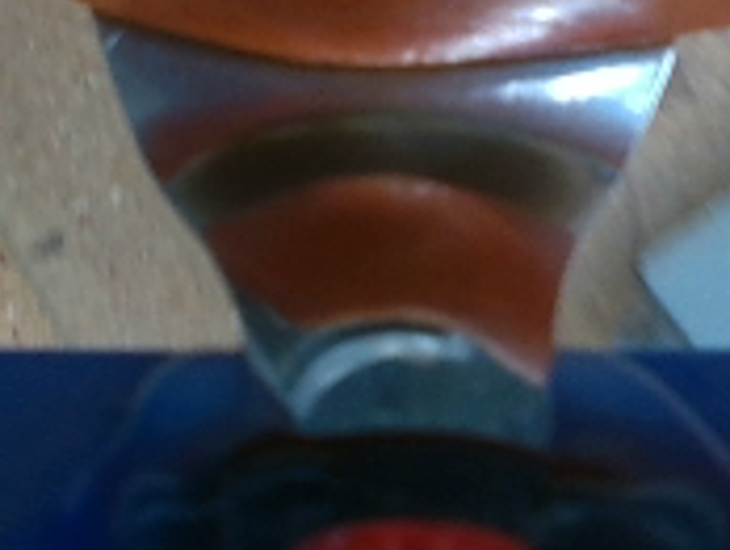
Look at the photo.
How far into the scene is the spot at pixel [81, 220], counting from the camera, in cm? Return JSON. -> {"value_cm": 25.0}
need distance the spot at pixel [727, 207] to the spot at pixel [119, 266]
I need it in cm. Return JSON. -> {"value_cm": 11.6}
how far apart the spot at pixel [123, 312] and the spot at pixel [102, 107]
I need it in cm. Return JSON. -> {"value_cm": 4.2}
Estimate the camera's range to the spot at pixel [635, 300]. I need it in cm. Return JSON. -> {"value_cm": 24.4}
